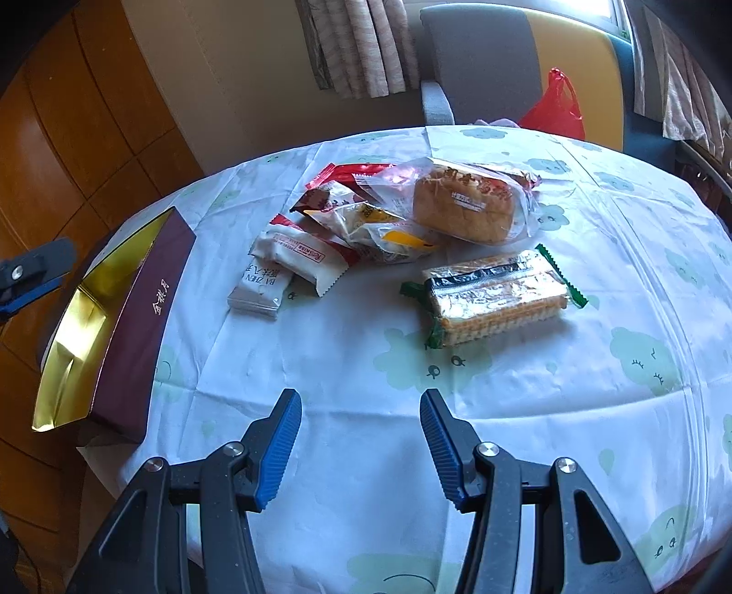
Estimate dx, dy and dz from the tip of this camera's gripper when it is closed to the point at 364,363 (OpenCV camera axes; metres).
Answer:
(0.001, -0.010, 0.032)

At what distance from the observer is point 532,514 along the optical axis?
0.294ft

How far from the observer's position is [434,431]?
0.10 metres

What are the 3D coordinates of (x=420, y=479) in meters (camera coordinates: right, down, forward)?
(0.028, 0.077, 0.116)

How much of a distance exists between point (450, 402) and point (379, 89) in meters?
1.03

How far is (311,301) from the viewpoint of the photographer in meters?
0.20

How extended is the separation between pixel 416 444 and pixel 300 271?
14.0 cm

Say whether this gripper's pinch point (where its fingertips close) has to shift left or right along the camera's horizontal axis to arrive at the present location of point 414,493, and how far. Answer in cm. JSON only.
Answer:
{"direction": "right", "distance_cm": 2.4}

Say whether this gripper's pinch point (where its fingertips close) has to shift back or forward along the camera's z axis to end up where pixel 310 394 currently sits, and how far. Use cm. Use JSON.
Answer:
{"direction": "forward", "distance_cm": 2.7}

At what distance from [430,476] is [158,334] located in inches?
9.71

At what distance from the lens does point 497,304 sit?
0.14 m

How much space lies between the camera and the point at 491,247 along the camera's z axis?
19.2 cm

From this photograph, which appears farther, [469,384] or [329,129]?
[329,129]

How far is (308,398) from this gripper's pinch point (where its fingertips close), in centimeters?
4.1

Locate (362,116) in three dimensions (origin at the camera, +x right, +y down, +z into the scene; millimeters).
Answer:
(6, -949, 1071)

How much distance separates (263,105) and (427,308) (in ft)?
4.96

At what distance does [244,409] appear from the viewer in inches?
6.21

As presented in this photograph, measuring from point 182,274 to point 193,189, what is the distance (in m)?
0.33

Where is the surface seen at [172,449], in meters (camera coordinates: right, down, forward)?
(-0.131, 0.092, 0.148)

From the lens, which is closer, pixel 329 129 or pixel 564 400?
pixel 564 400

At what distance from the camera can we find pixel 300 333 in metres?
0.18

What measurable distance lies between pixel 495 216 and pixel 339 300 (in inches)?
4.70

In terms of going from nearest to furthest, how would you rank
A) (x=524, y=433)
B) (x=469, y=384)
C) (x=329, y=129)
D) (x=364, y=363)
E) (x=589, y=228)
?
(x=524, y=433) < (x=469, y=384) < (x=364, y=363) < (x=589, y=228) < (x=329, y=129)

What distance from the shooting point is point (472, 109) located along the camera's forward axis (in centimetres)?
72.1

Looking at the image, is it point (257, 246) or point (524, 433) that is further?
point (257, 246)

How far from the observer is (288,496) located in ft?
0.40

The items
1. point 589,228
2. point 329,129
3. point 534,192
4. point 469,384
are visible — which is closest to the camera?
point 469,384
